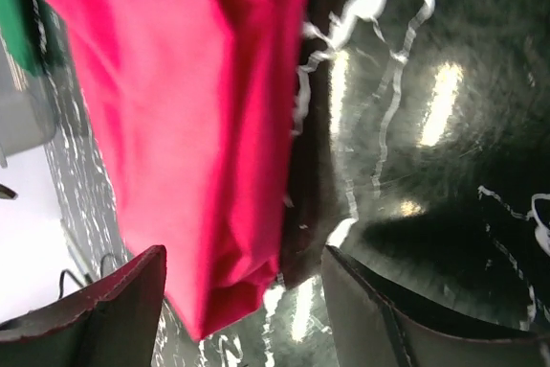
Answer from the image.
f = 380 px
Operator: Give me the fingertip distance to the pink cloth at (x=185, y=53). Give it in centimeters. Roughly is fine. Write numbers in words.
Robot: Eight centimetres.
